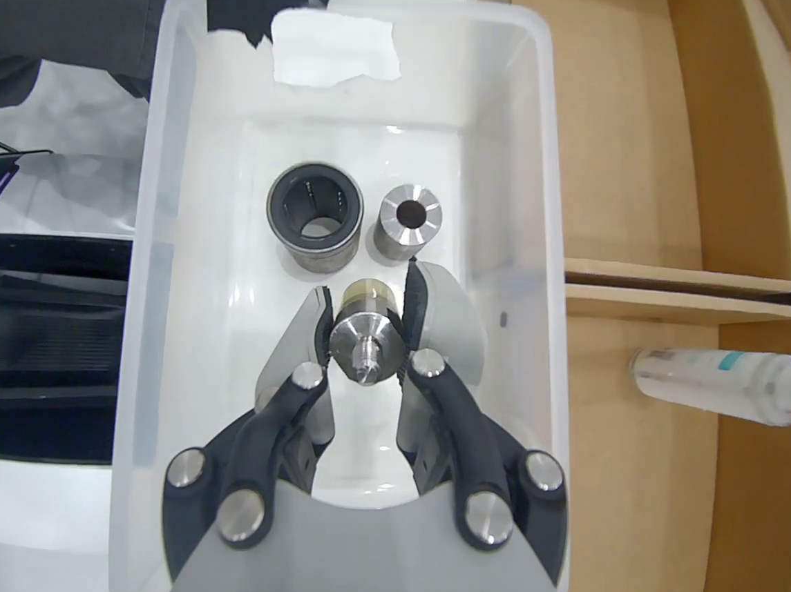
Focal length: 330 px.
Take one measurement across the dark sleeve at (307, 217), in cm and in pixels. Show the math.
True size ≈ 4.9 cm
Endpoints: (267, 217), (362, 217)
Apparent size = 362 - 267 = 95 px
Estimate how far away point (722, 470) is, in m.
0.243
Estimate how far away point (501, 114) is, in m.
0.205
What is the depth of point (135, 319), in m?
0.135
